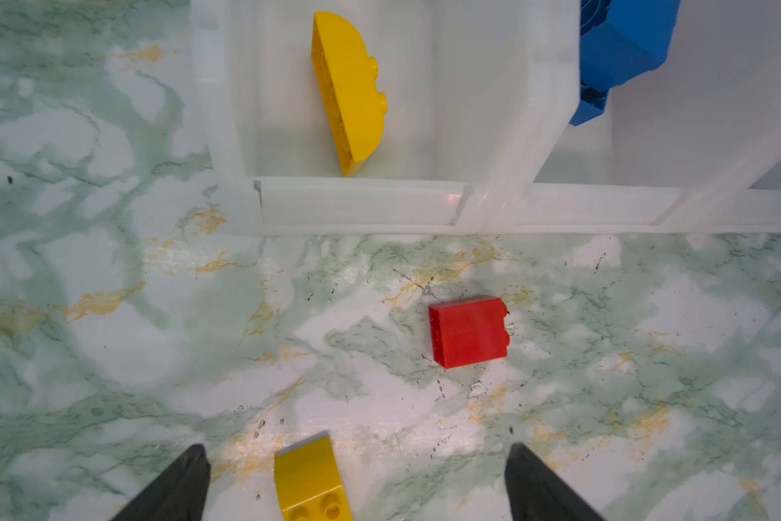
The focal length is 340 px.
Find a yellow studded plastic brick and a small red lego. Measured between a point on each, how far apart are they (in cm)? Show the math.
Yellow studded plastic brick: at (312, 499), depth ~ 17.0 cm
Small red lego: at (469, 335), depth ~ 18.7 cm
Offset across the image ~ 11.3 cm
Depth offset = 18.7 - 17.0 = 1.7 cm
Straight-line distance = sqrt(offset across the image**2 + depth offset**2) = sqrt(11.3**2 + 1.7**2) = 11.4 cm
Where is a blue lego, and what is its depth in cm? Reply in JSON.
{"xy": [629, 21], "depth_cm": 15.1}
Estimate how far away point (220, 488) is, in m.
0.180
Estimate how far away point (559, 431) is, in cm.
21.6
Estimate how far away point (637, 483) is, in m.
0.228
